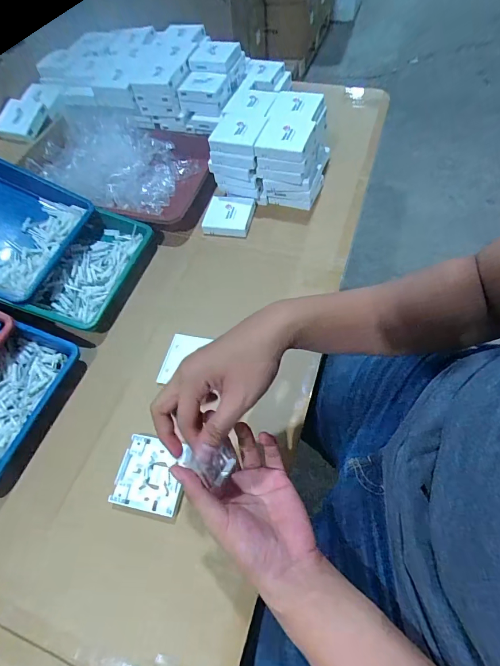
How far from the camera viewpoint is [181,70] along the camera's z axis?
27.76 inches

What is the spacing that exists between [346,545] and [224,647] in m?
0.168

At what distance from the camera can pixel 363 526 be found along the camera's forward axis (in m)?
0.354

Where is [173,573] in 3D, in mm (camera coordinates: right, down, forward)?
(-88, 277, 401)

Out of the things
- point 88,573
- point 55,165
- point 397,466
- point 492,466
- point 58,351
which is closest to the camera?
point 492,466

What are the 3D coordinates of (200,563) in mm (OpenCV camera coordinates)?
(-57, 264, 401)

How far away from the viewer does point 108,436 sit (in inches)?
19.21

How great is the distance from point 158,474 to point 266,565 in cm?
20.9

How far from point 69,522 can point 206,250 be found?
47.3cm

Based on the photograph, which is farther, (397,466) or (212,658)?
(212,658)

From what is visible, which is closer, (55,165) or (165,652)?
(165,652)

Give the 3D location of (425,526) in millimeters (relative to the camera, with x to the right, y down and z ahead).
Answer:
(140, 155, 282)

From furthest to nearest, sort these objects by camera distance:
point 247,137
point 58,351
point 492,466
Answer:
point 247,137, point 58,351, point 492,466

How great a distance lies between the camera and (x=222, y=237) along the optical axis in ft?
2.180

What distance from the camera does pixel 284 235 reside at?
2.150 feet

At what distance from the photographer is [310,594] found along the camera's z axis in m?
0.283

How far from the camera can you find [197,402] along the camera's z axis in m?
0.310

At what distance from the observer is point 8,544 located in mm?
430

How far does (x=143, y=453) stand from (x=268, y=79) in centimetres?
78.5

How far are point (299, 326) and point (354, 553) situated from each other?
0.770 ft

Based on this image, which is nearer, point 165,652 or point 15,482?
point 165,652

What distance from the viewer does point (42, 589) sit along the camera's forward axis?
1.327 ft

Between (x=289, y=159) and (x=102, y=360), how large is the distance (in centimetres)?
44.6
